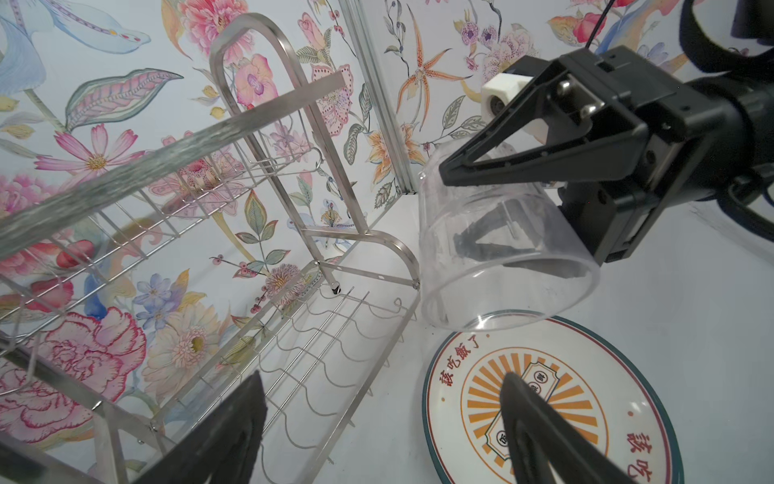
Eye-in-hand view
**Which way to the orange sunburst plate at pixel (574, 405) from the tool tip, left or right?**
Right.

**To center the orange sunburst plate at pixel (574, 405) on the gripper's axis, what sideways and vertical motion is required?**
Right by 18.3 centimetres / down by 16.1 centimetres.

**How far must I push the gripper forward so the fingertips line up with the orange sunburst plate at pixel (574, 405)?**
Approx. 9.8 centimetres.

